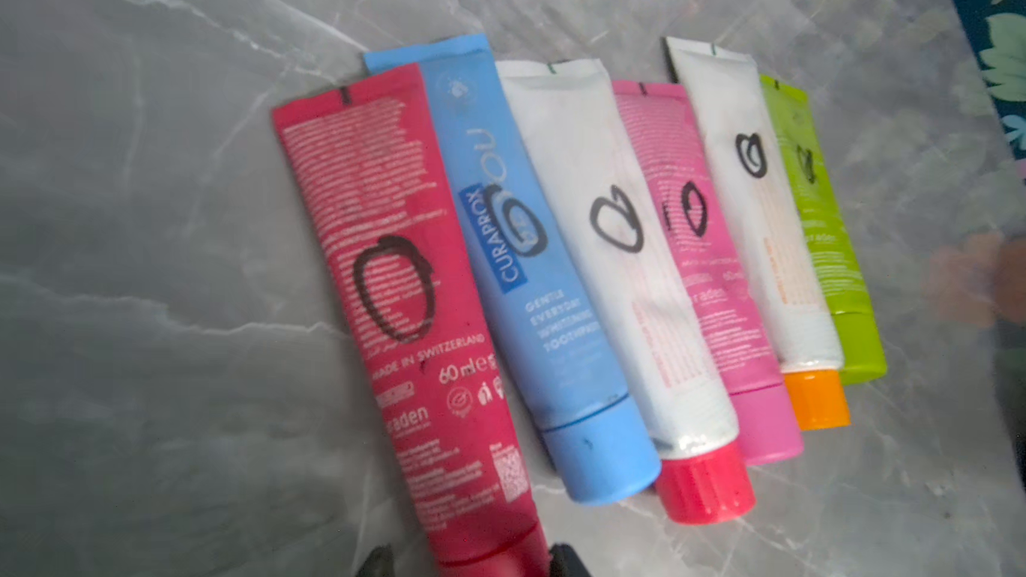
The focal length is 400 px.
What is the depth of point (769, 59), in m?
0.221
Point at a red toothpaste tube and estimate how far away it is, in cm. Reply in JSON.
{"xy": [359, 138], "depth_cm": 10.7}
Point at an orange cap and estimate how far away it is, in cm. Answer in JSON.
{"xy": [815, 386], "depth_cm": 14.4}
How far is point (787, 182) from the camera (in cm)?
17.1
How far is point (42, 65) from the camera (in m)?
0.102
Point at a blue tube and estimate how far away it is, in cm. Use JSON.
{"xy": [539, 311], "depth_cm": 11.2}
